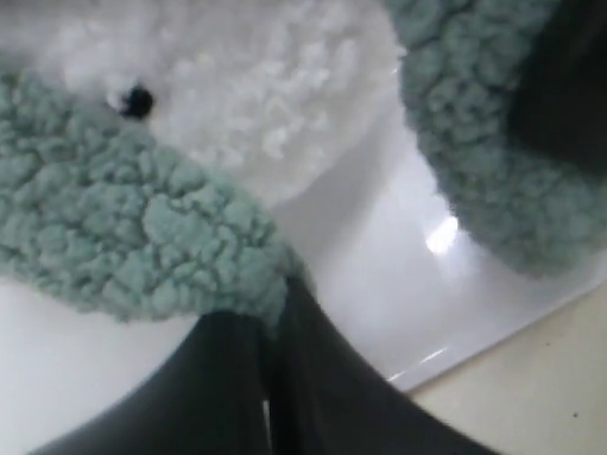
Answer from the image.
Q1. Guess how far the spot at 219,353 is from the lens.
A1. 85 millimetres

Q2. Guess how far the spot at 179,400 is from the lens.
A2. 71 millimetres

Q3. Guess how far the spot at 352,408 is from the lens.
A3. 71 millimetres

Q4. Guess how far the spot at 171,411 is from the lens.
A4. 68 millimetres

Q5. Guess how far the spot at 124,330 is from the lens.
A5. 174 millimetres

